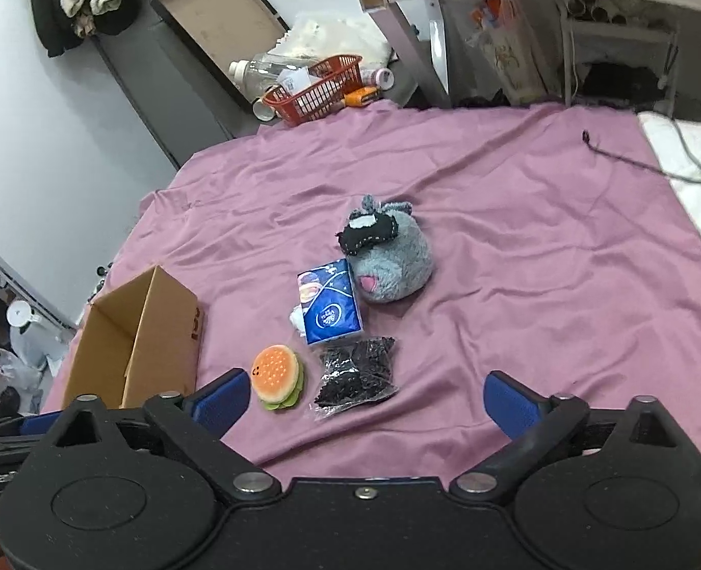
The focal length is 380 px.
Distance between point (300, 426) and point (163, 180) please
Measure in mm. About 1745 mm.
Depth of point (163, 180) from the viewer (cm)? About 167.8 cm.
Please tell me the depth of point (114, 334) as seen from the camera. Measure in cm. About 47.1 cm.
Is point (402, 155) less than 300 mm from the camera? No.
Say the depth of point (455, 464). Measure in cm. About 26.4 cm.
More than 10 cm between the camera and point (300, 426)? Yes.
